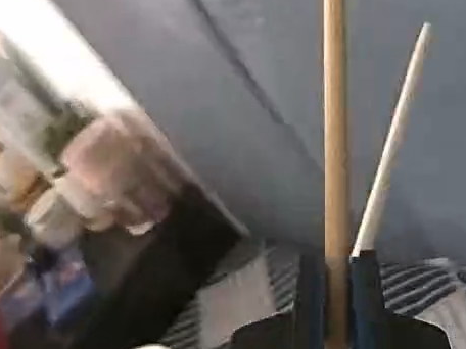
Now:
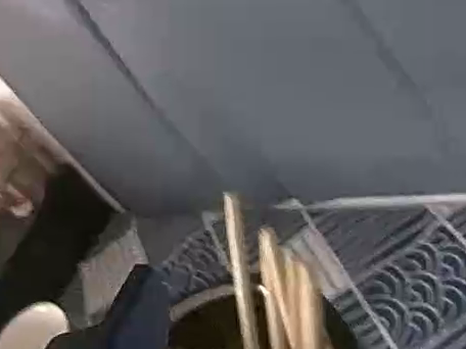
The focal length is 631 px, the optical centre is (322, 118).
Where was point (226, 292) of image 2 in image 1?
moved
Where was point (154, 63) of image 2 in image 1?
[302, 104]
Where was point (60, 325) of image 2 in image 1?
out of view
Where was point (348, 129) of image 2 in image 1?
out of view
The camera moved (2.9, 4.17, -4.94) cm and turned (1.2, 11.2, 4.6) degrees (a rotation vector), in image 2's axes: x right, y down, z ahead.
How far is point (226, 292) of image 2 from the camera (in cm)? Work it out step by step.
Match in image 1: it moved, so can't triangulate
Depth by eye ≈ 22.7 cm
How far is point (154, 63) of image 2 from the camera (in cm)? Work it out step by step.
Match in image 1: (302, 104)
Lens distortion: small
With the camera's turn undone = (302, 104) rotated by (-1.2, -11.2, -4.6) degrees = (176, 124)
Shift in y = 124 − 63 = 61 px
Pixels from centre = 124 − 118 = 6 px
Depth = (focal length × move down − pixels from centre × move ahead) / shift = (631 × 4.17 − 6 × (-4.94)) / 61 = (2631.27 − (-29.64)) / 61 = 2660.91 / 61 = 43.6 cm
